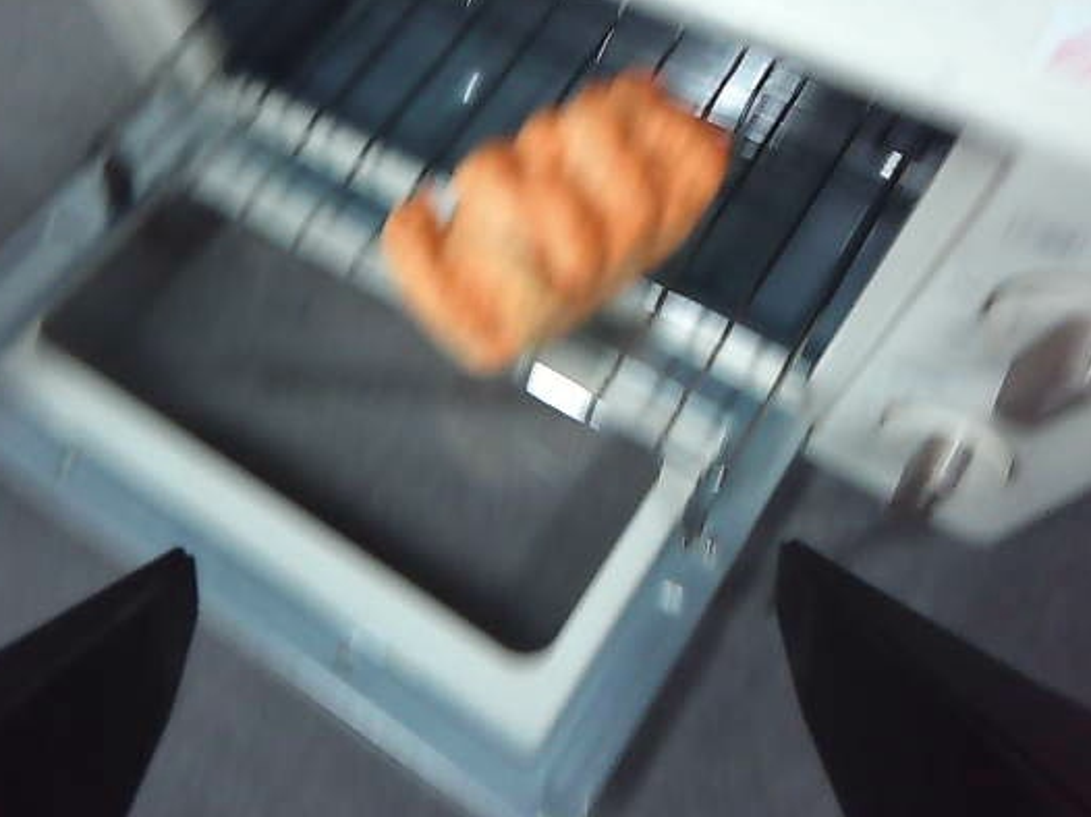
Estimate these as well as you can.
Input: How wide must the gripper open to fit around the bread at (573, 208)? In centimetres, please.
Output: Approximately 5.4 cm.
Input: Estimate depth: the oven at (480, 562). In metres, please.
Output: Approximately 0.343 m.
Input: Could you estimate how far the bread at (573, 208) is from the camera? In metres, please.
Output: Approximately 0.255 m.
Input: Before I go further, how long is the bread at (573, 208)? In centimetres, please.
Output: Approximately 9.8 cm.
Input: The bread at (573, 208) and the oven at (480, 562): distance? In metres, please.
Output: Approximately 0.148 m.
